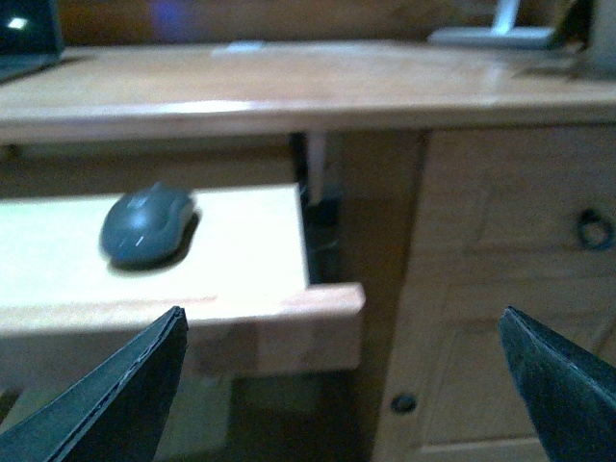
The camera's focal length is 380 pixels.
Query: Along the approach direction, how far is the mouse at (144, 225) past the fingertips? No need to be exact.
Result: 15 centimeters
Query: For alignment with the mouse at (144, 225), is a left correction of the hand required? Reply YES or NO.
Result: YES
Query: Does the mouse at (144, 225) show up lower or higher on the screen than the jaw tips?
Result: higher
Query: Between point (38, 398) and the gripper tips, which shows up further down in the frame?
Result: point (38, 398)
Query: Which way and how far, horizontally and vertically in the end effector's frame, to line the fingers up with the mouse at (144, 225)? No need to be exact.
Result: 12 centimeters left, 5 centimeters down
